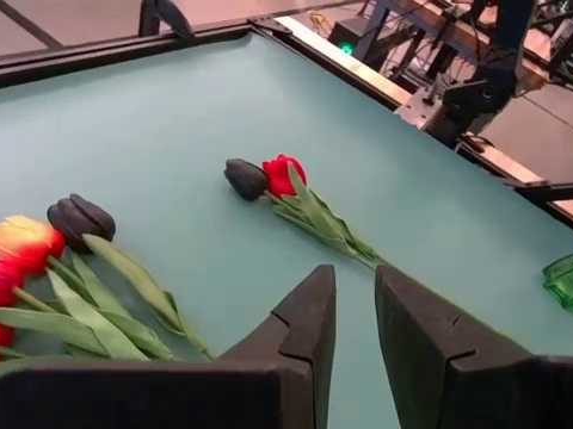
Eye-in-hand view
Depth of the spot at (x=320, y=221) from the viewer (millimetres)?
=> It's roughly 378 mm from the lens.
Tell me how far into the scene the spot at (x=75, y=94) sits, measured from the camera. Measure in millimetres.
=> The depth is 423 mm.
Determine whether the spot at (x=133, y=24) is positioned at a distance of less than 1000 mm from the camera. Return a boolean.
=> false
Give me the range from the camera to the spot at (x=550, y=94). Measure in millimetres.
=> The spot at (x=550, y=94) sits about 4031 mm away.
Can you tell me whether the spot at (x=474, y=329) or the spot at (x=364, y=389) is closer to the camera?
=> The spot at (x=474, y=329), it seems.
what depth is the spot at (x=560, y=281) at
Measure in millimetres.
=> I'd estimate 436 mm.
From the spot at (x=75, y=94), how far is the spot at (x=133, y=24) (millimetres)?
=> Just about 2334 mm.
